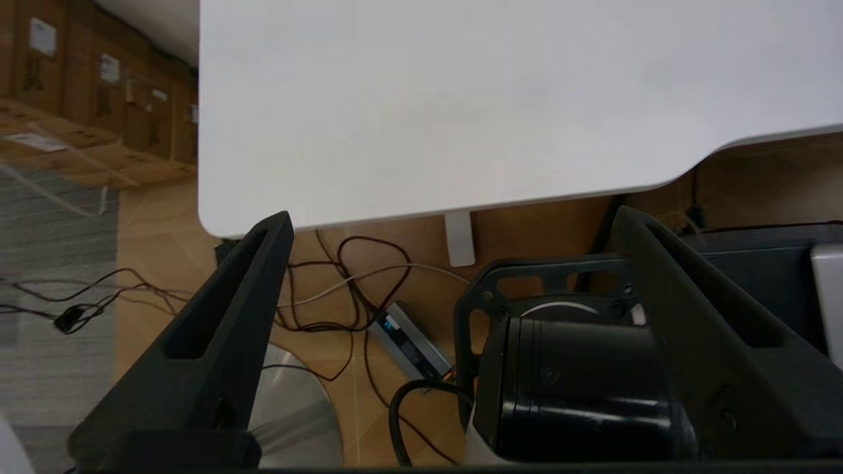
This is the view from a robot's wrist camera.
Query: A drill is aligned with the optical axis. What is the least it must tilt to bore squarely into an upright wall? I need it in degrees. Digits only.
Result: 73
